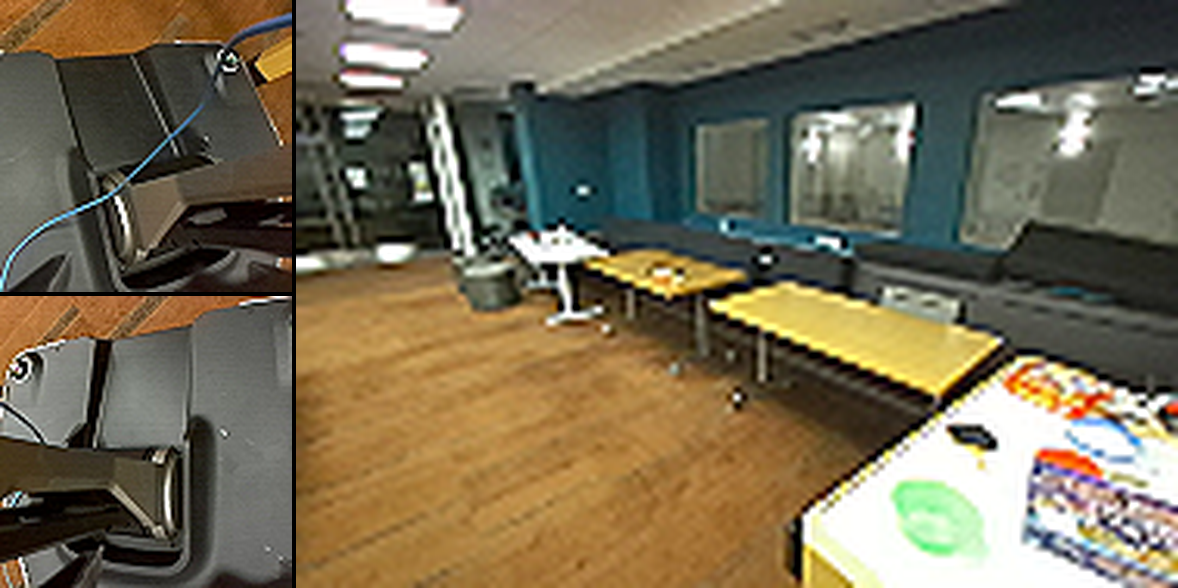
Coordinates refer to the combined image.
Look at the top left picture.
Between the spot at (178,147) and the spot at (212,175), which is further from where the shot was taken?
The spot at (178,147), by depth.
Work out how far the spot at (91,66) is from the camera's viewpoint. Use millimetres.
About 535 mm from the camera.
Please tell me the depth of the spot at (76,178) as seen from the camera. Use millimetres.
I'd say 391 mm.
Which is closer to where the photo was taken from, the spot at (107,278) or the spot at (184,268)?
The spot at (107,278) is closer to the camera.
